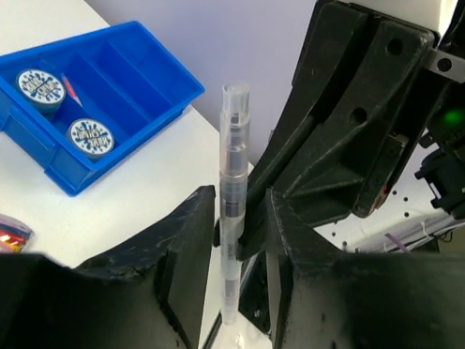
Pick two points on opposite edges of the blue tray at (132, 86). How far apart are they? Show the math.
Real size ≈ 20.3 cm
Edge pixels: (39, 46), (137, 147)
Apparent size = √((137 − 39)² + (147 − 46)²) = 141 px
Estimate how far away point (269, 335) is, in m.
0.61
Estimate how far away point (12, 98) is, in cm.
46.1
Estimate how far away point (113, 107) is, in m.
0.64
